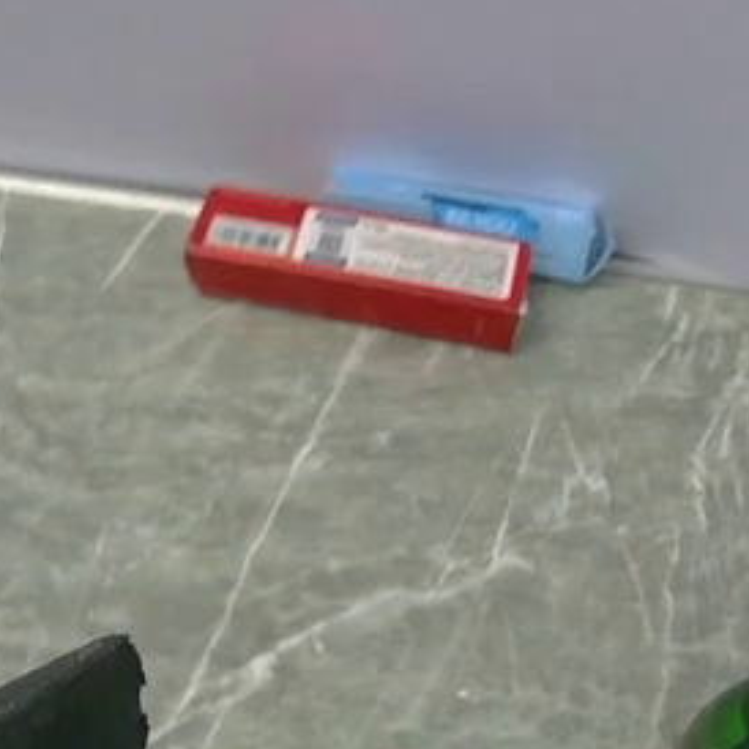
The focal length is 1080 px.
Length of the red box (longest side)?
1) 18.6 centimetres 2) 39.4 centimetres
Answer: 1)
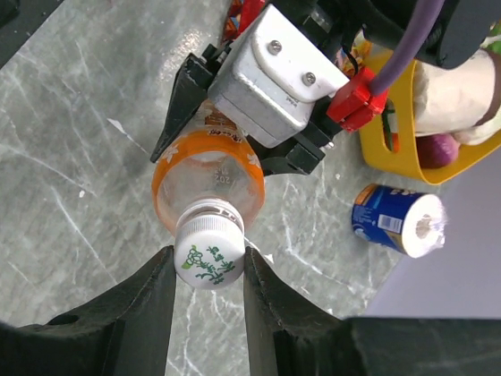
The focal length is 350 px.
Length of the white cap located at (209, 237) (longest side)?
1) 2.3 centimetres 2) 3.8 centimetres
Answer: 2)
